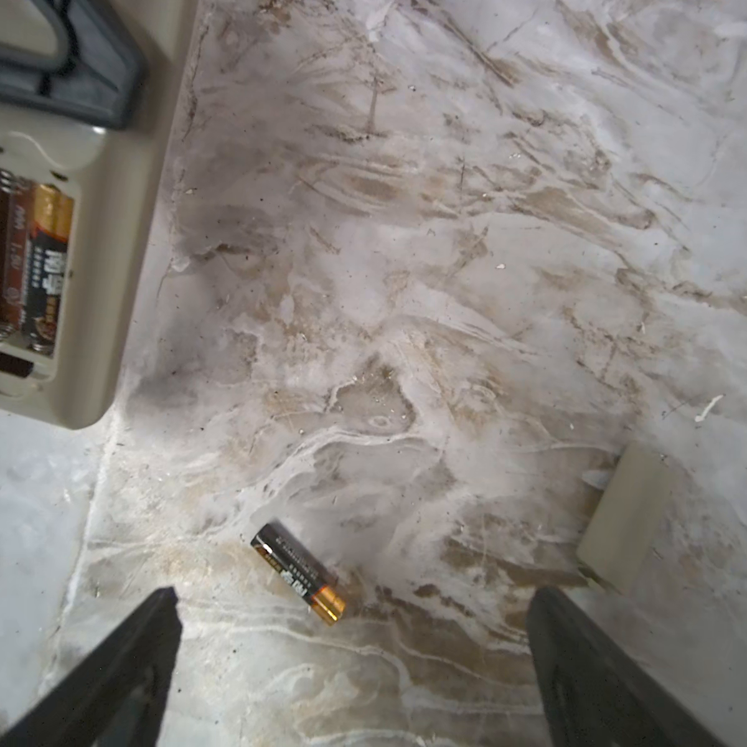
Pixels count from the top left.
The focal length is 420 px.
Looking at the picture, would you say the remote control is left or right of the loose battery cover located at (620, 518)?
left
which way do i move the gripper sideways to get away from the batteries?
right
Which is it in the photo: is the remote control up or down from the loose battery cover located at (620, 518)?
up
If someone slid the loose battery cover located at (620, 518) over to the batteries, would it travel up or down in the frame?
up
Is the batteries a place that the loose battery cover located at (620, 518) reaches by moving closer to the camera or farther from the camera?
closer
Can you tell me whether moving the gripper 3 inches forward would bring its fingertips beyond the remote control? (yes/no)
yes
